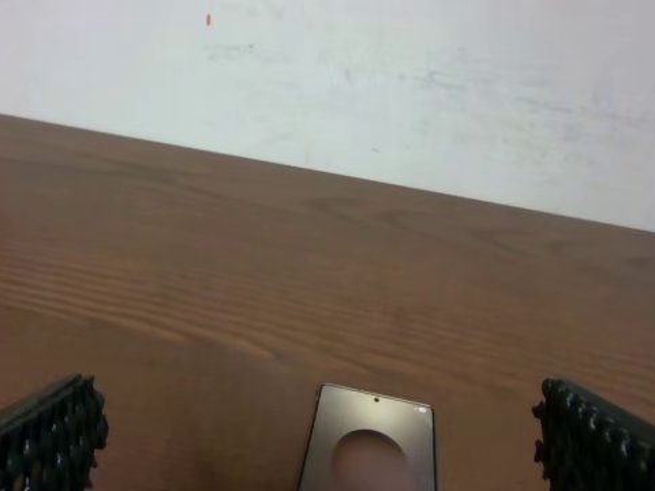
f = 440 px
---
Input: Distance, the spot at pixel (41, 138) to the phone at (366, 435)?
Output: 54.0 centimetres
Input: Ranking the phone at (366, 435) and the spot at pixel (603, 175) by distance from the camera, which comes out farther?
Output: The spot at pixel (603, 175) is the farther one.
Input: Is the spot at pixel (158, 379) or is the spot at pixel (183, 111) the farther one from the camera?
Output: The spot at pixel (183, 111) is further.
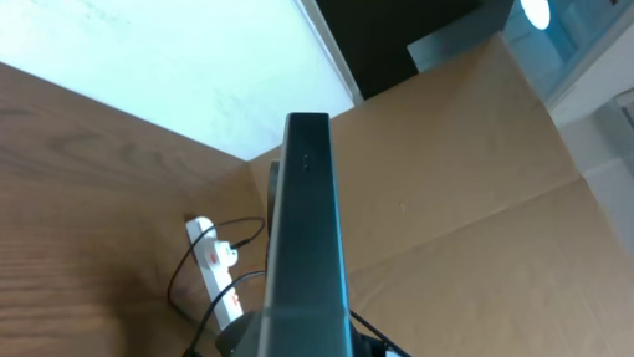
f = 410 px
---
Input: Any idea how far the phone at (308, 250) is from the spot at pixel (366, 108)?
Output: Around 107.0 centimetres, point to point.
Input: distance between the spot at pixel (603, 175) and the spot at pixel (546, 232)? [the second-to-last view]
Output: Estimated: 12.5 centimetres.
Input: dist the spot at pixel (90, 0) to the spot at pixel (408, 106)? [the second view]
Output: Approximately 79.9 centimetres.
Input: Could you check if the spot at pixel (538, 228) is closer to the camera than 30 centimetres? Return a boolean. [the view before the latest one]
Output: False
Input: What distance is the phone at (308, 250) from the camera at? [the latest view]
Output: I'd say 8.2 centimetres.
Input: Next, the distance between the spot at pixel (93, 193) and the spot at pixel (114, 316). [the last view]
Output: It comes to 17.3 centimetres.
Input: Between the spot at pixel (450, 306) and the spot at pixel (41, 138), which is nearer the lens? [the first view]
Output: The spot at pixel (450, 306) is closer to the camera.
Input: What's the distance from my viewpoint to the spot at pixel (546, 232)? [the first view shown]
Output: Approximately 56.6 centimetres.
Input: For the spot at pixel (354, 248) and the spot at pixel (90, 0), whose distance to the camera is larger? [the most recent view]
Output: The spot at pixel (354, 248) is the farther one.
